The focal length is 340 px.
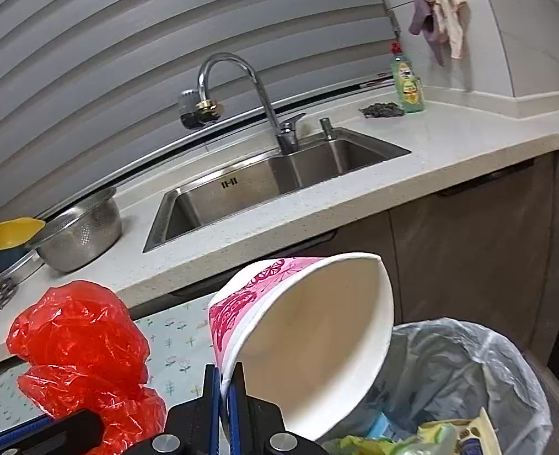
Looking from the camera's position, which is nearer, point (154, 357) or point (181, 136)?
point (154, 357)

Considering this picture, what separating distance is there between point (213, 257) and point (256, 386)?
1.310ft

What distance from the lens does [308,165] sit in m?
0.98

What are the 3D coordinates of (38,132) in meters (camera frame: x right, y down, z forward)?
(-0.778, -0.363, 0.912)

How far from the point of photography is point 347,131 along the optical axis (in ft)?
3.10

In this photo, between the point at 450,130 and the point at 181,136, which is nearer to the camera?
the point at 450,130

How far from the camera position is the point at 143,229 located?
2.505 ft

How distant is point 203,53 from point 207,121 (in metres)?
0.39

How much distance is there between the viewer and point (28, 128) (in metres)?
0.90

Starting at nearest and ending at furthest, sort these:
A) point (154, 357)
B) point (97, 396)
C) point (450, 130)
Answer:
point (97, 396) < point (154, 357) < point (450, 130)

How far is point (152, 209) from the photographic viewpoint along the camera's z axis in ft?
2.95

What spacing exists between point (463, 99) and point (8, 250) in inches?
56.10

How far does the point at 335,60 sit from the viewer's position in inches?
41.45

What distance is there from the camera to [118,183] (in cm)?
104.7

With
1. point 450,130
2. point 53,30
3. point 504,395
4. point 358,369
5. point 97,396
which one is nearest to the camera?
point 97,396

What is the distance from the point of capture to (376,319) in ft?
0.49

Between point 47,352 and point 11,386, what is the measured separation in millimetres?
619

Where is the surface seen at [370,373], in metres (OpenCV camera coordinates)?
(0.044, 0.065, 0.145)

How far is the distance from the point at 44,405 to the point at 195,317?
0.39 metres

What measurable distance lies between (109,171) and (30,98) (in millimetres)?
401

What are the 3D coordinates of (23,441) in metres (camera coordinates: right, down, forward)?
(-0.092, 0.075, 0.080)

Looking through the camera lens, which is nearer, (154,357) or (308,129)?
(154,357)

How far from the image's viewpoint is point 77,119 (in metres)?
0.94
